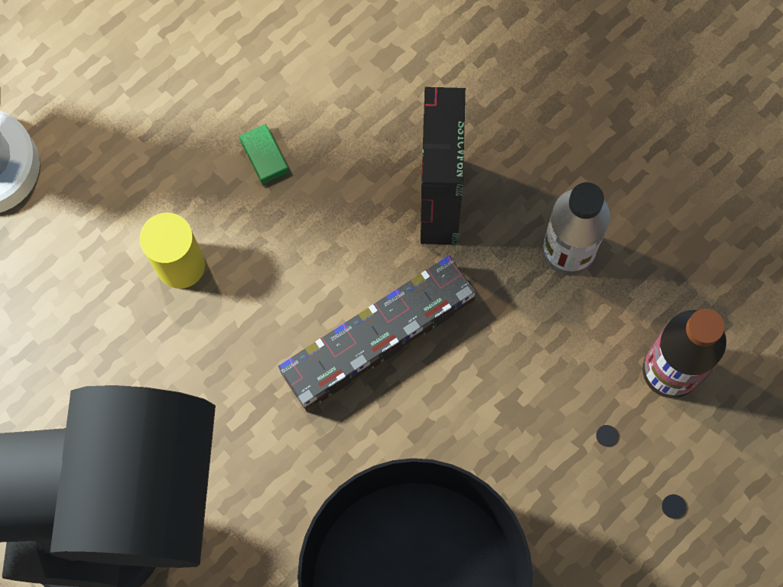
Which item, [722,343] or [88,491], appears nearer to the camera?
[88,491]

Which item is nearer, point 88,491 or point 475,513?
point 88,491

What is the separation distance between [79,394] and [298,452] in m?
0.462

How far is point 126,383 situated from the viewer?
4.570 ft

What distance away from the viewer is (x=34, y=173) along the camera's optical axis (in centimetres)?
143.6

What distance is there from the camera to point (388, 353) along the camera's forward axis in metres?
1.378

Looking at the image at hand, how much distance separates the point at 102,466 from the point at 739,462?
68.8cm

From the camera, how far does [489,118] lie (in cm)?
146.1

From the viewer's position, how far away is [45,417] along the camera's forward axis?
1385 millimetres

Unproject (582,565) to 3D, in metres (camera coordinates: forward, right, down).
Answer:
(1.340, 0.177, 0.253)

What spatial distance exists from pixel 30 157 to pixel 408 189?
0.375 meters

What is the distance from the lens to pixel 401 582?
1335 mm

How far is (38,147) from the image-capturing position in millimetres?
1460

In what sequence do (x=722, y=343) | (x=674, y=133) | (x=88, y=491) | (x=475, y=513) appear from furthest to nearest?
(x=674, y=133) → (x=475, y=513) → (x=722, y=343) → (x=88, y=491)

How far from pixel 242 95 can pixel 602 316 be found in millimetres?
426

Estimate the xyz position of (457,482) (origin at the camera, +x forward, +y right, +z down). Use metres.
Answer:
(1.306, 0.060, 0.171)

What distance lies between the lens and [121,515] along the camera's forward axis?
0.897m
